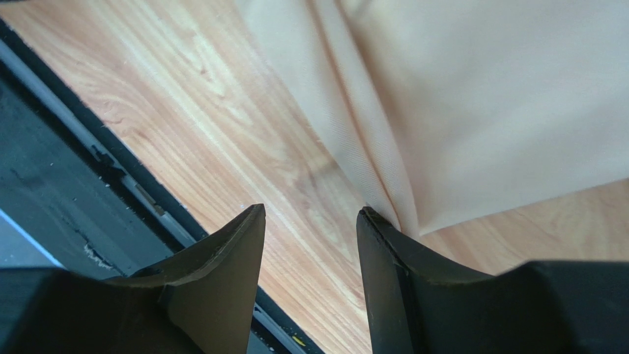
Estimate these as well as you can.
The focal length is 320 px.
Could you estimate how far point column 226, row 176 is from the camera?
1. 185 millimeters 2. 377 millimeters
1. 185 millimeters
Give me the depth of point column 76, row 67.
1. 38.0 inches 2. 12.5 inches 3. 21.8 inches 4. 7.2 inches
4. 7.2 inches
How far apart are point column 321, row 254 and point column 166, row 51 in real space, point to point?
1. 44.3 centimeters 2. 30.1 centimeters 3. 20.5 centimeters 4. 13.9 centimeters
4. 13.9 centimeters
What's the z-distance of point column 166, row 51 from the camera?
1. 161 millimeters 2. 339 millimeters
1. 161 millimeters
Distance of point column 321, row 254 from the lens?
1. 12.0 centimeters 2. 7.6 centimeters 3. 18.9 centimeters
3. 18.9 centimeters
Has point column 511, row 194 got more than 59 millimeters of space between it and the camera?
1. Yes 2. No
1. Yes
